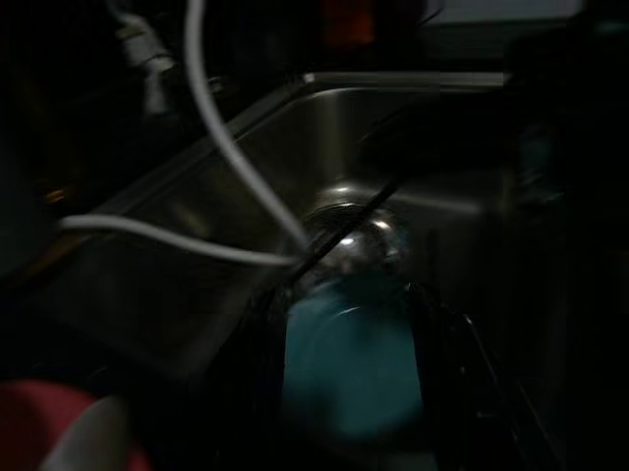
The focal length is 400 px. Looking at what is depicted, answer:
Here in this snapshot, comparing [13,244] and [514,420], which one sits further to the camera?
[13,244]

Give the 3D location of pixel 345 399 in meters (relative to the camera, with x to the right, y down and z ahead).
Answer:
(0.021, 0.144, 0.336)

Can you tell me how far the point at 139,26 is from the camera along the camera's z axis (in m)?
0.388

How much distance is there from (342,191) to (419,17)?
0.323 meters

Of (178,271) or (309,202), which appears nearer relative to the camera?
(178,271)

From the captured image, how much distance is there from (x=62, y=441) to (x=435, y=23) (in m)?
0.763

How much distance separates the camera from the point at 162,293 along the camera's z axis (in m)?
0.390

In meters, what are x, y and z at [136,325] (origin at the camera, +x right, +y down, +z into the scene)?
(-0.173, 0.088, 0.368)

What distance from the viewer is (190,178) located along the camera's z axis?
42.4 centimetres

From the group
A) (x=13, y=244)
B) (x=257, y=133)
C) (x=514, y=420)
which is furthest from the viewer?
(x=257, y=133)

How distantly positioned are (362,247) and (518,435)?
0.433 meters

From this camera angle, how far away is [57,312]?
0.309m

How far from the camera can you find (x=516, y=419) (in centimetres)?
6.4

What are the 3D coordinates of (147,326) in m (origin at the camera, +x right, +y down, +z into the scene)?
(-0.167, 0.092, 0.380)

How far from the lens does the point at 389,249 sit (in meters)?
0.489

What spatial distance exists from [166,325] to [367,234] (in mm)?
254

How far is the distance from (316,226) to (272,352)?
430mm

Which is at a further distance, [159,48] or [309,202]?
[309,202]

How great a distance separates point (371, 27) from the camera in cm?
62.1

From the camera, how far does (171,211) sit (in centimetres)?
40.3

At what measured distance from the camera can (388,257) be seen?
0.487m

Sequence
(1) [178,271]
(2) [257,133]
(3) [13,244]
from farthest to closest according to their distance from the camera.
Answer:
(2) [257,133] → (1) [178,271] → (3) [13,244]

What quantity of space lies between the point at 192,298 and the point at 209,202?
0.353 feet
